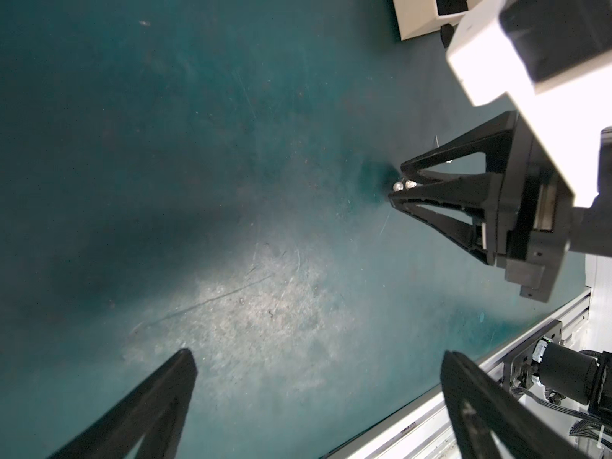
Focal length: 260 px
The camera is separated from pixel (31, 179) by 4 inches.
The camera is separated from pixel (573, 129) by 3 inches.
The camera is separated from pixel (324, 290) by 7 inches.
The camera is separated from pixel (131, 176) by 5 inches.
